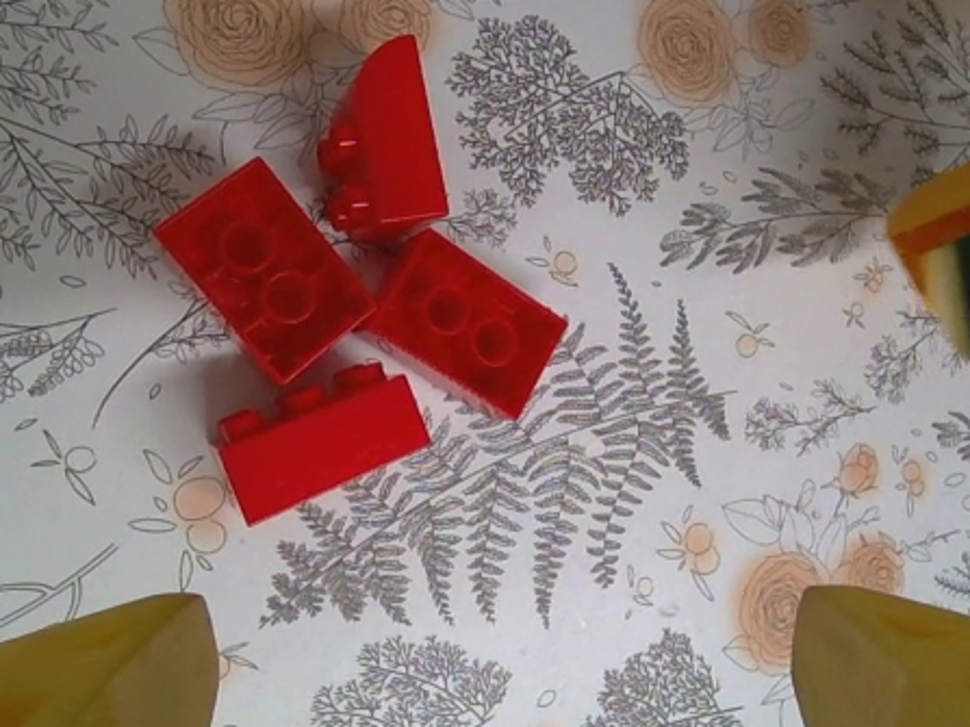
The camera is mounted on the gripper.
The approach-axis offset between the TCP and the red lego at (248, 246) is 12.5 centimeters.
To line up with the red lego at (248, 246), the gripper must shift left.
